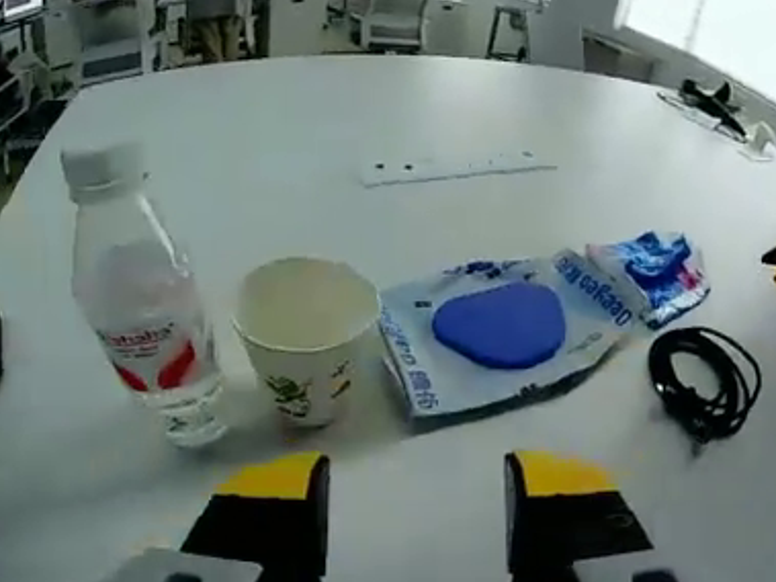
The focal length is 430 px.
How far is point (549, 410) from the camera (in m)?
0.267
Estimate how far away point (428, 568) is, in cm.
18.0
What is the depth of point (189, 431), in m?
0.202
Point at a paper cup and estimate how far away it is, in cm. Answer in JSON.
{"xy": [308, 310], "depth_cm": 22.3}
